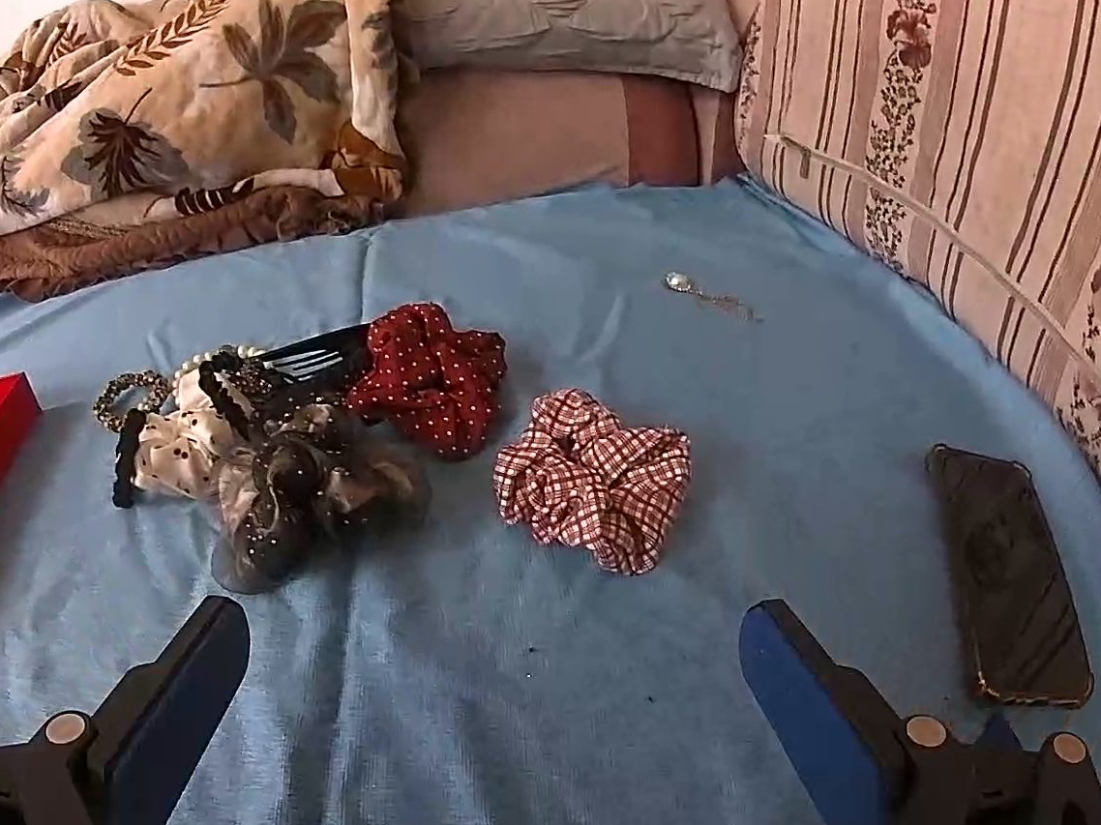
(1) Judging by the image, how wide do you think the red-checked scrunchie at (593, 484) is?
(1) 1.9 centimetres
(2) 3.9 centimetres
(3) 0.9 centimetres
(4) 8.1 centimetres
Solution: 4
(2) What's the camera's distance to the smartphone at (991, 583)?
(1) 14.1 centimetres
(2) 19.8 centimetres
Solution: 2
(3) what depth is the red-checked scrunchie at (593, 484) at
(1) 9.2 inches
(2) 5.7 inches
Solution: 1
